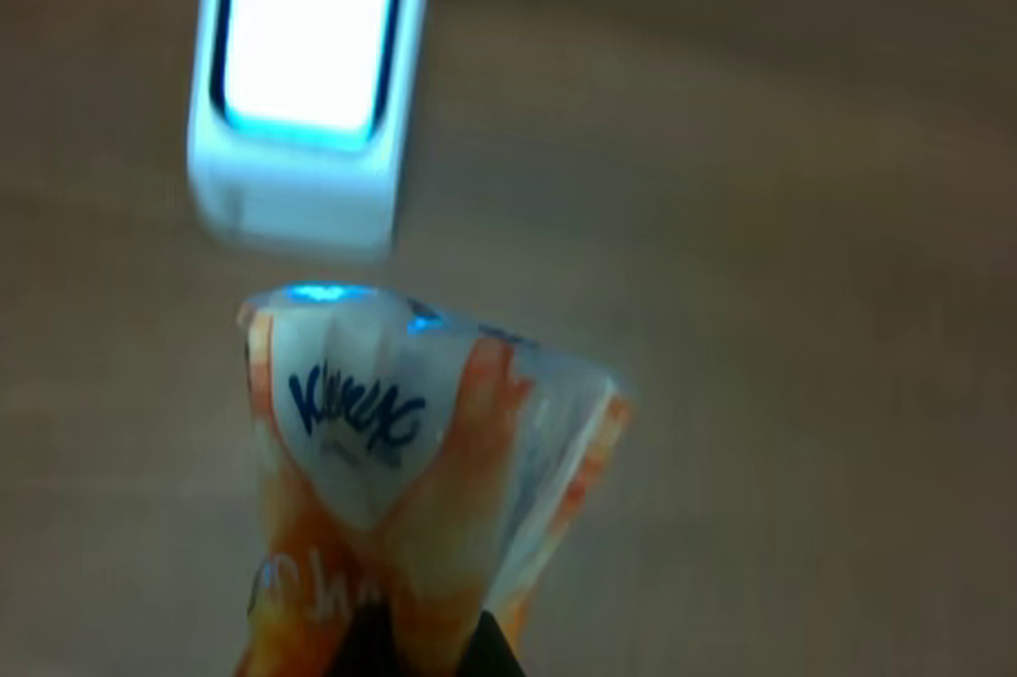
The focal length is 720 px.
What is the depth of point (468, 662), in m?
0.077
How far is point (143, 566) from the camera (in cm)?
32.6
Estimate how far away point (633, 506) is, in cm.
34.3
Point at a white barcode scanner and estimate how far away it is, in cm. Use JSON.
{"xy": [305, 45], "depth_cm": 29.5}
